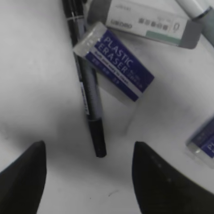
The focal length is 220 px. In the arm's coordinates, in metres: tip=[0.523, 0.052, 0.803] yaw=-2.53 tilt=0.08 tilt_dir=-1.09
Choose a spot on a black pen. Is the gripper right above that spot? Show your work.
Black pen: at (85, 84)
Spot straight below the gripper: (88, 138)
Error right in the picture ~ -0.002 m
Error up in the picture ~ 0.038 m
Picture right, in the arm's axes = (cos(yaw), sin(yaw)) = (cos(-2.53), sin(-2.53)) = (-0.819, -0.574)
Picture up, in the arm's axes = (-sin(yaw), cos(yaw)) = (0.574, -0.819)
Move = error right * picture right + error up * picture up = -0.002 * (-0.819, -0.574) + 0.038 * (0.574, -0.819) = (0.023, -0.030) m
Target = tip + move = (0.523, 0.052) + (0.023, -0.030) = (0.546, 0.022) m
Length of the move = sqrt(0.023**2 + (-0.030)**2) = 0.038 m
Lined up (within 0.02 m)? 0.038 >= 0.02, so no
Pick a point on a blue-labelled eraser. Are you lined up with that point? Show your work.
Blue-labelled eraser: at (121, 67)
Spot straight below the gripper: (88, 138)
Error right in the picture ~ 0.016 m
Error up in the picture ~ 0.050 m
Picture right, in the arm's axes = (cos(yaw), sin(yaw)) = (cos(-2.53), sin(-2.53)) = (-0.819, -0.574)
Picture up, in the arm's axes = (-sin(yaw), cos(yaw)) = (0.574, -0.819)
Move = error right * picture right + error up * picture up = 0.016 * (-0.819, -0.574) + 0.050 * (0.574, -0.819) = (0.016, -0.050) m
Target = tip + move = (0.523, 0.052) + (0.016, -0.050) = (0.539, 0.002) m
Length of the move = sqrt(0.016**2 + (-0.050)**2) = 0.052 m
Lined up (within 0.02 m)? 0.052 >= 0.02, so no
